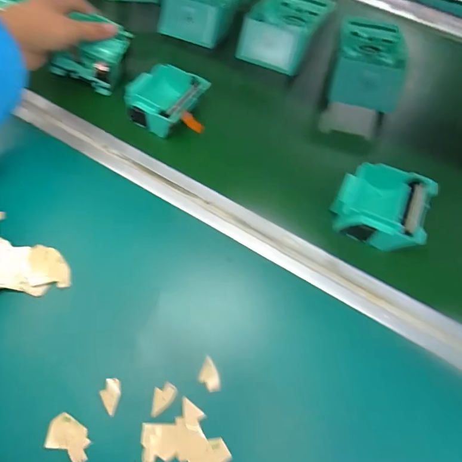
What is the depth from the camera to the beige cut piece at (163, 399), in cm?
28.2
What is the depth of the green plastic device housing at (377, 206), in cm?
34.7
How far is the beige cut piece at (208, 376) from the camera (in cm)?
29.0
